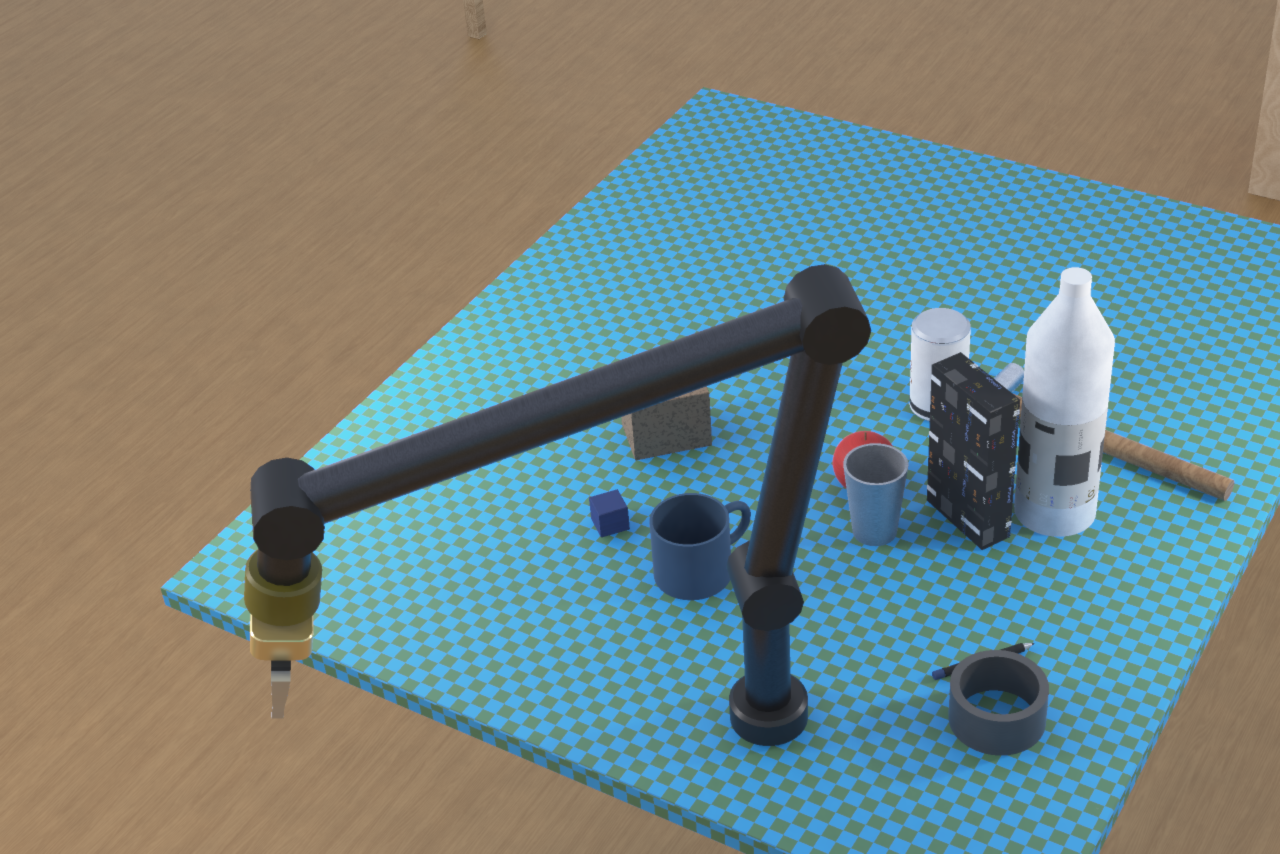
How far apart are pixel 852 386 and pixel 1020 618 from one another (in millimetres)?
424

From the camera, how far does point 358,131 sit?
185.79 inches

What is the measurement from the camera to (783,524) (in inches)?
69.43

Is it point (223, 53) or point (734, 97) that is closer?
point (734, 97)

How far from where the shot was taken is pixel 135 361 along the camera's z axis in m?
4.052

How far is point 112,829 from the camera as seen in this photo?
3090 mm

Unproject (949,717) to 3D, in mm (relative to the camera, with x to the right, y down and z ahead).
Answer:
(302, 284, 1927)

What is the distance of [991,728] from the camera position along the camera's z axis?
1875 millimetres

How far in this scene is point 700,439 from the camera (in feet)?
7.464

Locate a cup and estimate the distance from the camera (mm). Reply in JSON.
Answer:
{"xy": [875, 491], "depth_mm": 2074}

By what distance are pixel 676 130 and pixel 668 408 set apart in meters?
0.727

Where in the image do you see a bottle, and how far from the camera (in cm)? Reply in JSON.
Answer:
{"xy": [1064, 411], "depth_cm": 202.1}

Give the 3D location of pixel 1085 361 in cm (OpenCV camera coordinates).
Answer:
(44.7, -6.6, 198.2)

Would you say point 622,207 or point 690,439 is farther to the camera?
point 622,207

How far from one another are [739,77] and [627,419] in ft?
8.804

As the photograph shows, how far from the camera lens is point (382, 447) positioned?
5.390 ft

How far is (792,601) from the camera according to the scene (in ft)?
5.942

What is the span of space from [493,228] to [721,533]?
240.0 centimetres

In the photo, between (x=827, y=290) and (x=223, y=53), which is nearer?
(x=827, y=290)
